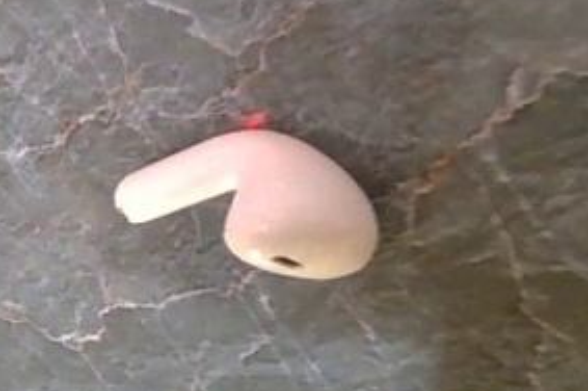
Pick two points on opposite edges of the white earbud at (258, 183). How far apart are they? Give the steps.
Actual size: about 1.5 cm
Opposite edges: (233, 255), (277, 132)
Size in the image = sqrt((277 - 233)^2 + (255 - 132)^2) = 131 px
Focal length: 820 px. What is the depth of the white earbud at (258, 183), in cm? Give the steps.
Distance = focal length * actual size / size in the image = 820 * 1.5 / 131 = 9.4 cm
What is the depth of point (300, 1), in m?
0.082
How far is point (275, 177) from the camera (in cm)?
8.7
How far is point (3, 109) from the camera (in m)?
0.109
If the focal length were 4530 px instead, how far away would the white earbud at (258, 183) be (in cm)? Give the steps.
Distance = focal length * actual size / size in the image = 4530 * 1.5 / 131 = 51.9 cm
